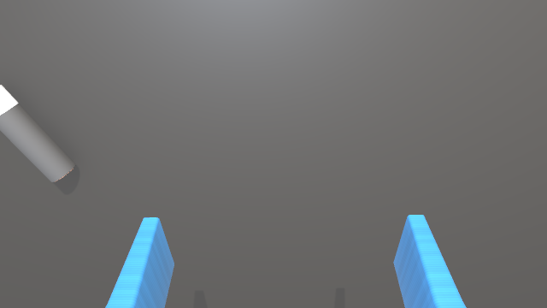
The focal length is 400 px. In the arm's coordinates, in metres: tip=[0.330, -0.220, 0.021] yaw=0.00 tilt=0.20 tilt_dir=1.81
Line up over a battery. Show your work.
Battery: at (31, 139)
Spot straight below the gripper: (290, 112)
Gap right in the image ≈ -0.122 m
Gap up in the image ≈ -0.008 m
Image right, in the arm's axes = (cos(yaw), sin(yaw)) = (cos(0.00), sin(0.00)) = (1.000, 0.000)
Image up, in the arm's axes = (-sin(yaw), cos(yaw)) = (0.000, 1.000)
Move = gap right × image right + gap up × image up = -0.122 × (1.000, 0.000) + (-0.008) × (0.000, 1.000) = (-0.122, -0.008) m
Target = tip + move = (0.330, -0.220) + (-0.122, -0.008) = (0.208, -0.228) m
Length of the move = √((-0.122)² + (-0.008)²) = 0.122 m
Lined up already (within 0.02 m)? 0.122 ≥ 0.02, so no
